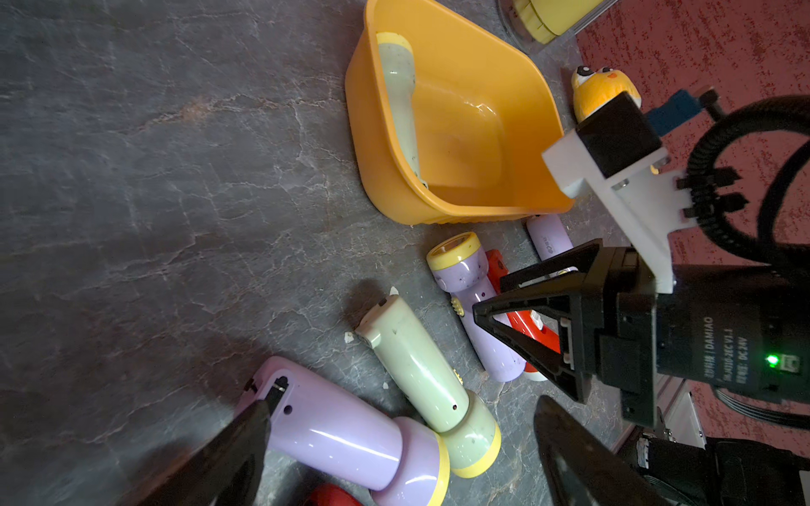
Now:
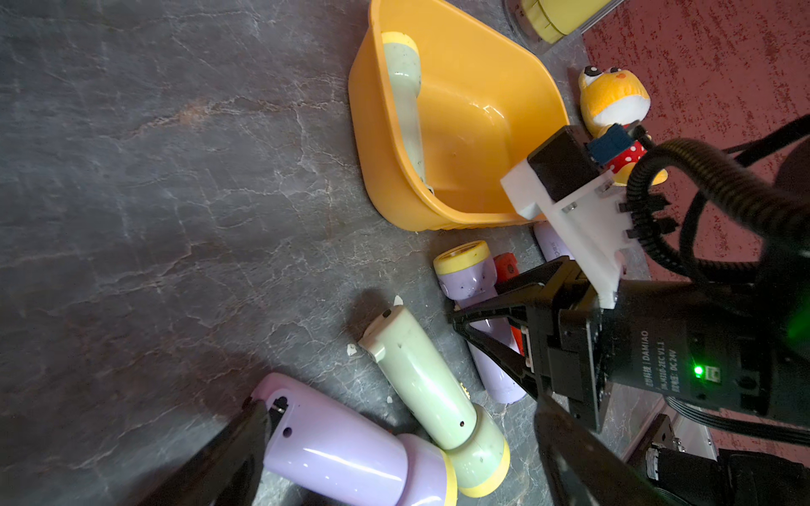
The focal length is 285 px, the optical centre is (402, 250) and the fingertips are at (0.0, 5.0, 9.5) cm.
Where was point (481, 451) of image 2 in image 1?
[473, 433]
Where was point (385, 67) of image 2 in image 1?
[381, 66]
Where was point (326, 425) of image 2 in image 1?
[326, 407]
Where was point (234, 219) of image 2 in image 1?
[235, 211]
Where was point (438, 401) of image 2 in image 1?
[432, 386]
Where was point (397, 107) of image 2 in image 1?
[392, 105]
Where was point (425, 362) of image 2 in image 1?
[420, 349]
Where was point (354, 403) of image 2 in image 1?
[351, 388]
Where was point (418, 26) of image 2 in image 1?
[412, 27]
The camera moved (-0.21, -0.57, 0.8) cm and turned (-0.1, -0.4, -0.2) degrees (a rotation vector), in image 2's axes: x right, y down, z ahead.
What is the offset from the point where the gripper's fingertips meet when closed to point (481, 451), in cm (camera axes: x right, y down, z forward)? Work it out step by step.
Same point in image 1: (473, 433)
Lens distortion: small
Corrected for the turn = (473, 433) rotated by (0.1, 0.4, 0.2) degrees = (474, 433)
Shift in y = 433 - 451 = -18 px
Pixels from centre = 433 - 250 = 183 px
Depth = (focal length * move down - pixels from centre * move ahead) / shift = (285 * (-0.57) - 183 * 0.8) / (-18) = (-162.45 - 146.4) / (-18) = -308.85 / (-18) = 17.2 cm
Right of the camera: about 4.8 cm
Down from the camera: about 11.4 cm
From the fingertips = (right, down, depth) - fingertips = (4.8, 11.4, 17.2) - (0.0, 5.0, 9.5) = (4.8, 6.4, 7.7) cm
Would the fingertips close on that exact spot? no
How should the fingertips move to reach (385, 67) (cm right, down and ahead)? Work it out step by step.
Same point in image 1: (381, 66)
Lens distortion: small
Corrected for the turn = (381, 66) rotated by (0.1, 0.4, 0.2) degrees = (384, 65)
Shift in y = 65 - 67 = -2 px, too small to triangulate
Depth: about 16.8 cm
Right of the camera: about -1.0 cm
Down from the camera: about -10.1 cm
From the fingertips = (right, down, depth) - fingertips = (-1.0, -10.1, 16.8) - (0.0, 5.0, 9.5) = (-1.0, -15.1, 7.3) cm
Would the fingertips close on that exact spot? no
